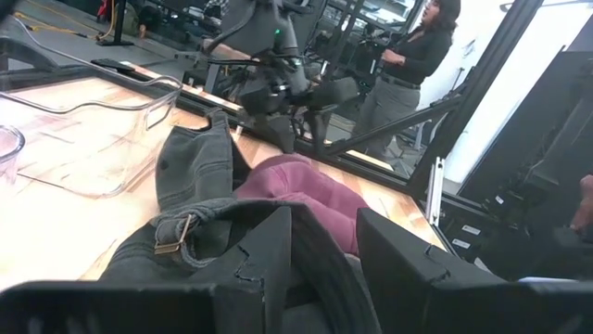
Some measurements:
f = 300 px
- Tell me the distance from the viewpoint to the surface at (83, 148). Report lengths in millimeters. Leave out the unit.
= 373
- Which of the surface at (50, 269) or the surface at (13, 153) is the shorter distance from the camera?
= surface at (13, 153)
- Could you estimate how far the surface at (43, 216) is from the camera? Report lengths in millimeters. Leave out the unit.
= 264
- I'd like to know the distance between the surface at (31, 209) and the surface at (83, 148). Report lengths in millimeters. Leave out the unit.
= 127
- What is the distance between the camera and the surface at (498, 34)? Report lengths in millimeters. Leave out the unit.
= 558
- In the actual world, the surface at (13, 153) is how far from the surface at (43, 216)? Report lengths in millimeters. Leave out the unit.
= 130
- how far away is the surface at (419, 258) from the camera in this shot
Report lengths in millimeters. Leave out the unit.
= 68
